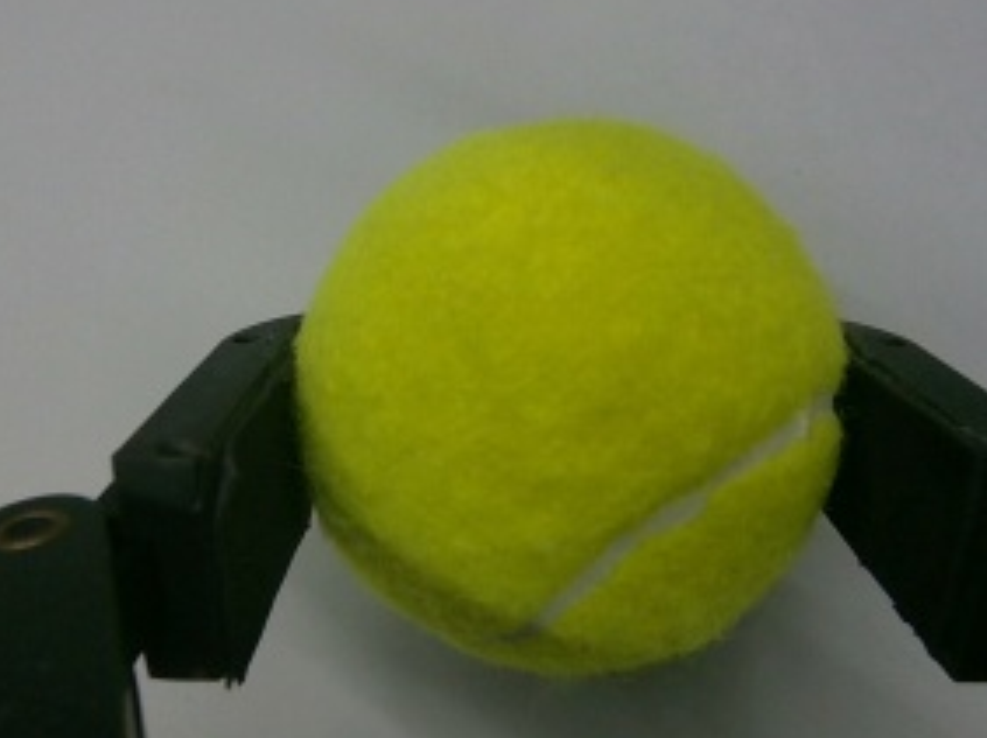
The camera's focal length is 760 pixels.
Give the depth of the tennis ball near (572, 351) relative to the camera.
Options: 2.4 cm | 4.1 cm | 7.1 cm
7.1 cm
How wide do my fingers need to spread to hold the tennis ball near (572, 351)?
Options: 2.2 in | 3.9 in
2.2 in
